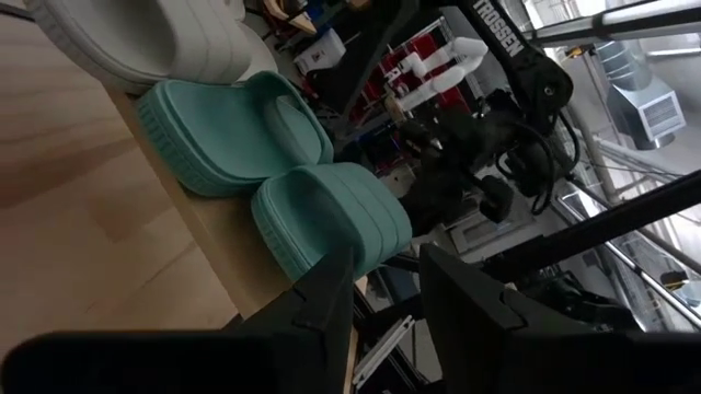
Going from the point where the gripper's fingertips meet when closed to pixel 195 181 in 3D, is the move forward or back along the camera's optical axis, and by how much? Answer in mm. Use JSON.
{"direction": "forward", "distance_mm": 106}

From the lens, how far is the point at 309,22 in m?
2.106

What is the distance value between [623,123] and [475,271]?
13.792 feet

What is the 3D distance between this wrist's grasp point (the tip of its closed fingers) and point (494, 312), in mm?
49

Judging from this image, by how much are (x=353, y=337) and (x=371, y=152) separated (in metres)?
2.508

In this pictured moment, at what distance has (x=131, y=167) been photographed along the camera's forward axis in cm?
38.9

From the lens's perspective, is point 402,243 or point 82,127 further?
point 82,127

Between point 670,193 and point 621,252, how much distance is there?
467.0 centimetres

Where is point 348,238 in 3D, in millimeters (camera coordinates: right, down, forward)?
(-3, 26, 243)

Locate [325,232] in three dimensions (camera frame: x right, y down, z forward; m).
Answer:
(-0.019, 0.022, 0.245)

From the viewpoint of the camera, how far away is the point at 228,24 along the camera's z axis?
27.2 cm

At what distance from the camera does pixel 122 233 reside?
0.341 meters

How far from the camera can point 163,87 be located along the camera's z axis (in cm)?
20.6

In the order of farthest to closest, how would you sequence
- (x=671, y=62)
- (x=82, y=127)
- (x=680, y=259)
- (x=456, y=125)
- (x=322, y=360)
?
(x=680, y=259) → (x=671, y=62) → (x=456, y=125) → (x=82, y=127) → (x=322, y=360)

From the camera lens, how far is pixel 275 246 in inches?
8.85

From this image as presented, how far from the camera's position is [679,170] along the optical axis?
3327 mm

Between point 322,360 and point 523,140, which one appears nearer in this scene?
point 322,360

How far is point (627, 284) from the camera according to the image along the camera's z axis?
4185mm

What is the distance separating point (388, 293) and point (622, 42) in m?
2.972

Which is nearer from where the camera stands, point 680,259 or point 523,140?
point 523,140

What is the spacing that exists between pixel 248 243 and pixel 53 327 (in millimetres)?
158

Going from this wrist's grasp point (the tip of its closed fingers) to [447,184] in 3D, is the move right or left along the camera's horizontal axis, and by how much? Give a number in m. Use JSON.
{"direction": "right", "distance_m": 0.113}

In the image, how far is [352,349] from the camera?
2.042ft

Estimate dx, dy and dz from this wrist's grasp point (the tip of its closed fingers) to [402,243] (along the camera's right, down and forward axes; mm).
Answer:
(30, 16, 176)

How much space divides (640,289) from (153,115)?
533.6cm

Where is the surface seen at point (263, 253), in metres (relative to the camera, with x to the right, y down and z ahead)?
(-0.067, 0.040, 0.264)

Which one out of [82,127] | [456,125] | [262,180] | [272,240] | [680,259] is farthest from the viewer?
[680,259]
